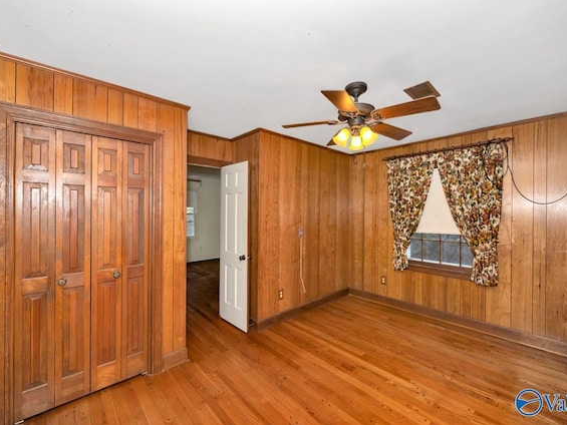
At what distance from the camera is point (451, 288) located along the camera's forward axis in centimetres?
336

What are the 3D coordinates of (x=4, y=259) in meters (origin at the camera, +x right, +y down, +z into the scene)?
(-1.87, 0.31, 1.84)

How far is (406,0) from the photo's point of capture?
1.23 m

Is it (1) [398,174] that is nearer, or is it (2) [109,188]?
(2) [109,188]

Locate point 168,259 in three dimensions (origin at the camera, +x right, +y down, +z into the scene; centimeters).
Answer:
(-108, 44, 249)

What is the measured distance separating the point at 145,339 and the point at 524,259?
4.10 meters

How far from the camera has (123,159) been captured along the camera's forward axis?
7.55ft

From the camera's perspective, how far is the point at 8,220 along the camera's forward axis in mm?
1859

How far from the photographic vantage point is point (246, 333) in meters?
3.19

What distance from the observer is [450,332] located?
3080 millimetres

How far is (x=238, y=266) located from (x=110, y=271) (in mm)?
1390

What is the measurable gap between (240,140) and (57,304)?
2541 millimetres

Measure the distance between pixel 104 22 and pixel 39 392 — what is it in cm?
255

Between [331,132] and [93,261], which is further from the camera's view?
[331,132]

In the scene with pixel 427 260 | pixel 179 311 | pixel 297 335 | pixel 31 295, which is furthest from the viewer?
pixel 427 260

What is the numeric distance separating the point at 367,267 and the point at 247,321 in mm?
2247

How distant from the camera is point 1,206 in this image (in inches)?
71.9

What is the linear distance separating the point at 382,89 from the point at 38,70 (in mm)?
2590

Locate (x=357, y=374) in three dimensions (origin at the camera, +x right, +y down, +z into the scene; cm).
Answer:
(70, 151, 235)

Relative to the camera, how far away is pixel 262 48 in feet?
5.37

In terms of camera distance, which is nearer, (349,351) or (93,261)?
(93,261)

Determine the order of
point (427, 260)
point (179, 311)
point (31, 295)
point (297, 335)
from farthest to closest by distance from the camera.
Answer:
point (427, 260)
point (297, 335)
point (179, 311)
point (31, 295)

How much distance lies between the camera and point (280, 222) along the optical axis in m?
3.50
